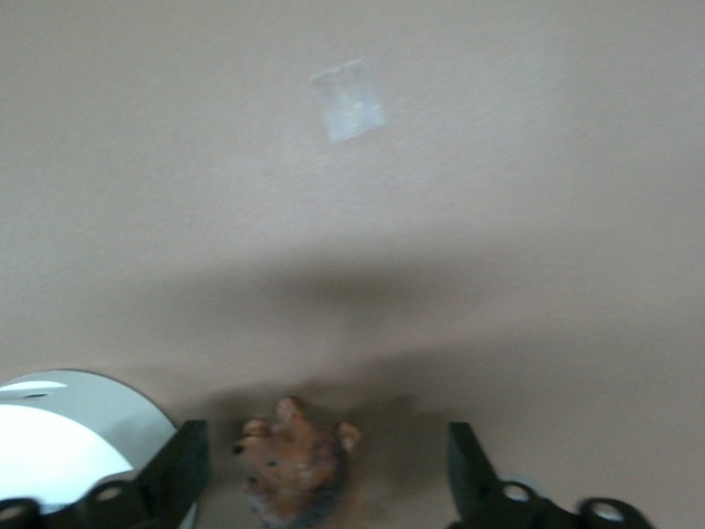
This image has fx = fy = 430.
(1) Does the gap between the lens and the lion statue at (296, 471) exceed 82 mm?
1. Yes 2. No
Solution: 1
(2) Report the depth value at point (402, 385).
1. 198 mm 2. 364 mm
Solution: 1
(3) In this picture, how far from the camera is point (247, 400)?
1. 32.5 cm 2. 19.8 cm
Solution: 2
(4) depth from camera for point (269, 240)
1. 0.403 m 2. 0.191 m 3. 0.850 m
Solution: 2
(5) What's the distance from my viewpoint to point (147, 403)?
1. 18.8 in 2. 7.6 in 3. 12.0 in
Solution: 2
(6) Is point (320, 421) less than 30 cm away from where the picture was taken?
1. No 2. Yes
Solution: 2
